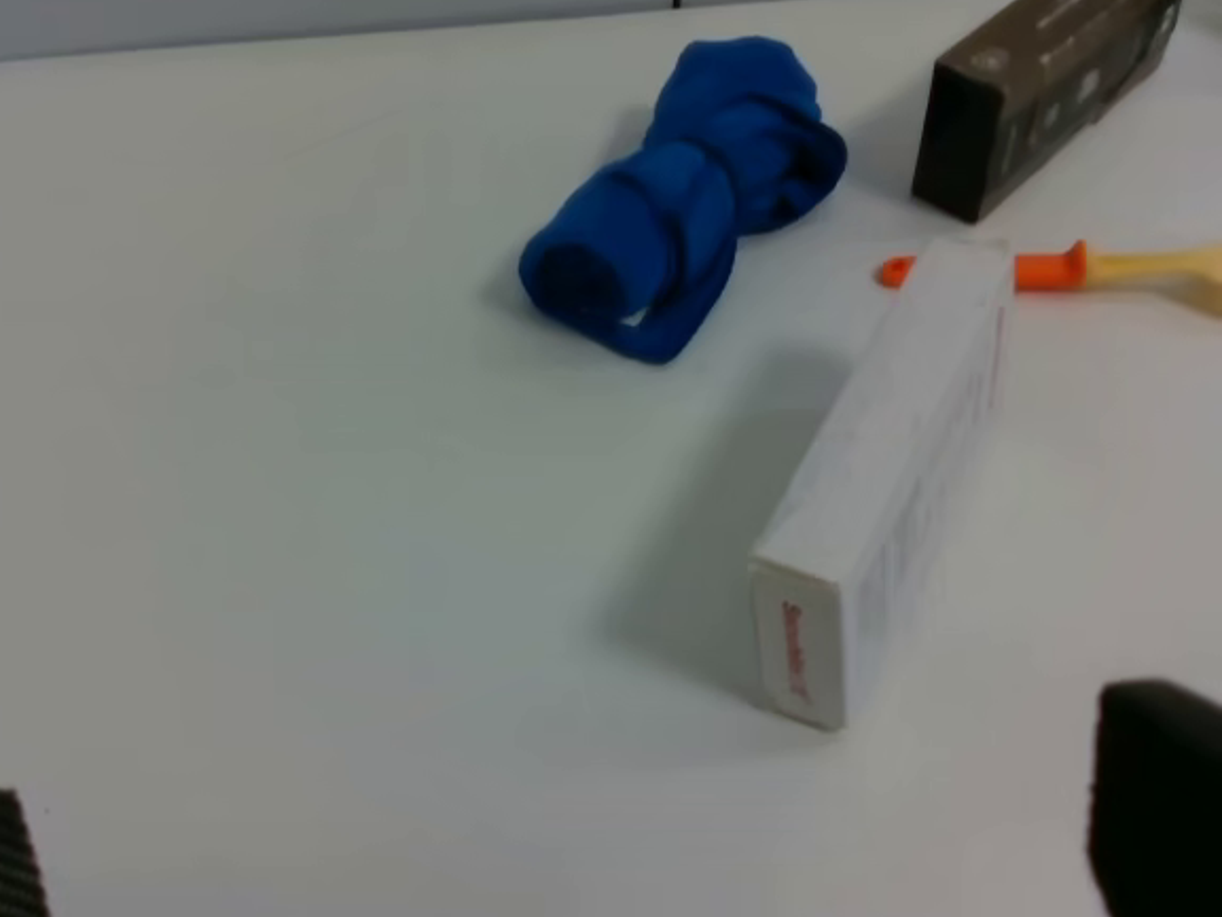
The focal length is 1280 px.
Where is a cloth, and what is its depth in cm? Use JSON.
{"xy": [632, 263], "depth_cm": 48.1}
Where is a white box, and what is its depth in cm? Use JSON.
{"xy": [848, 543], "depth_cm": 35.1}
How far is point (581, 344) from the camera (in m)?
0.523
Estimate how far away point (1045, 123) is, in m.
0.533
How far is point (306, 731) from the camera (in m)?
0.417
